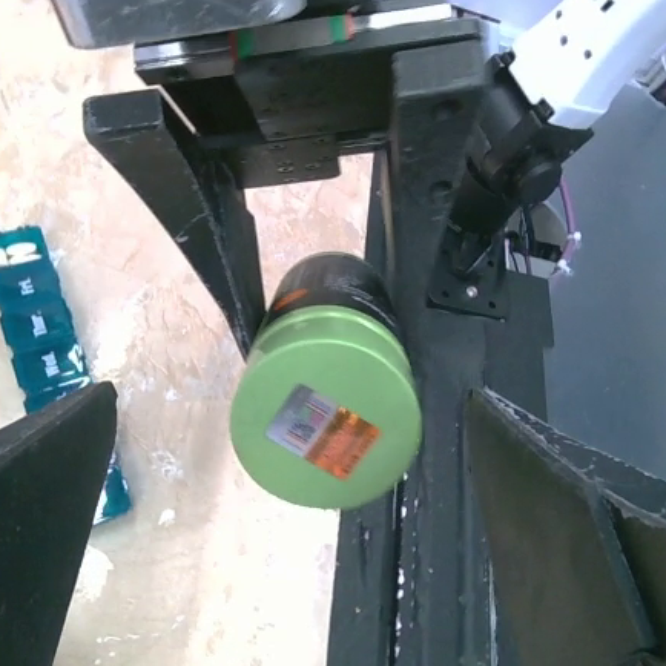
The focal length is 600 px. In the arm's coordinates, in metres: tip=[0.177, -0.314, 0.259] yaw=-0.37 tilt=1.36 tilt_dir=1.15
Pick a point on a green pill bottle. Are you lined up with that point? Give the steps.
Green pill bottle: at (327, 408)
Where the gripper would land, going straight down: (285, 405)
Error right in the picture ≈ 0.011 m
Error up in the picture ≈ 0.000 m
Picture right, in the arm's axes = (cos(yaw), sin(yaw)) = (cos(-0.37), sin(-0.37)) = (0.932, -0.362)
Picture up, in the arm's axes = (-sin(yaw), cos(yaw)) = (0.362, 0.932)
Move = error right · picture right + error up · picture up = 0.011 · (0.932, -0.362) + 0.000 · (0.362, 0.932) = (0.010, -0.004) m
Target = tip + move = (0.177, -0.314) + (0.010, -0.004) = (0.187, -0.318) m
Distance to move = √(0.010² + (-0.004)²) = 0.011 m
Lined up (within 0.02 m)? 0.011 < 0.02, so yes
